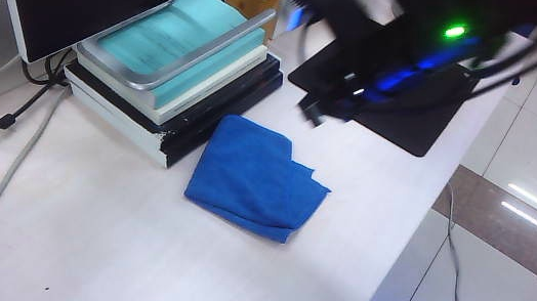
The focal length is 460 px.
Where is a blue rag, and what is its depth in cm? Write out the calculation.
Location: (248, 181)
Opposite edges: (204, 151), (316, 209)
Span in the image = sqrt((316 - 204)^2 + (209 - 151)^2) = 126 px
Actual span: about 17.9 cm
Distance = focal length * actual span / span in the image = 460 * 17.9 / 126 = 65.3 cm
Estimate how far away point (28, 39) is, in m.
0.496
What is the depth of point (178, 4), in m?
0.774
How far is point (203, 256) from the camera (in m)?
0.587
